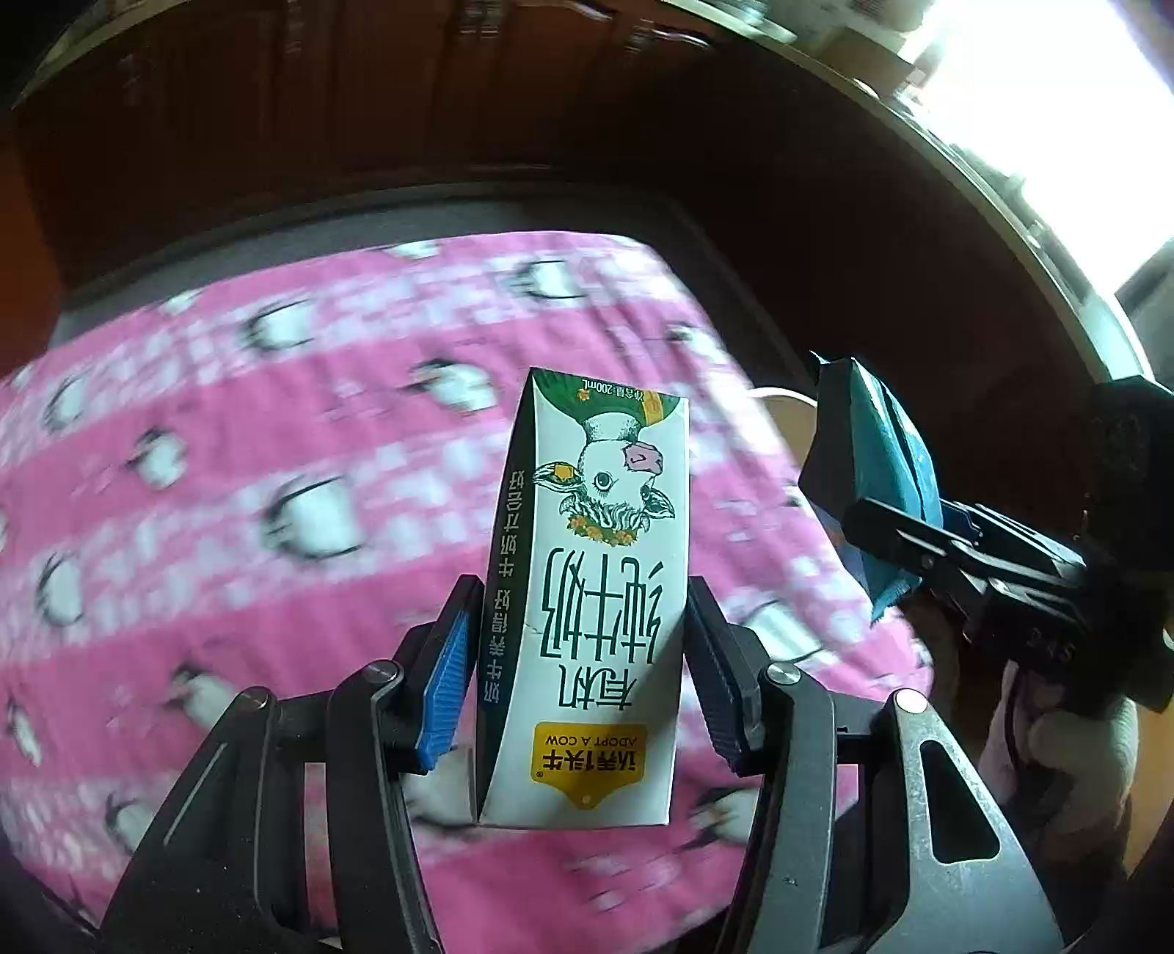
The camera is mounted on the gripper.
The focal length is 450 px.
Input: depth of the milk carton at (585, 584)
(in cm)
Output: 10.1 cm
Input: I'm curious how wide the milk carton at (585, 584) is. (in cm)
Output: 4.6 cm
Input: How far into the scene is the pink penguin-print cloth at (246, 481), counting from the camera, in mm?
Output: 190 mm
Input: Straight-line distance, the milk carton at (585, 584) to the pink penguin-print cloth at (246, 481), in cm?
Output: 19.9 cm
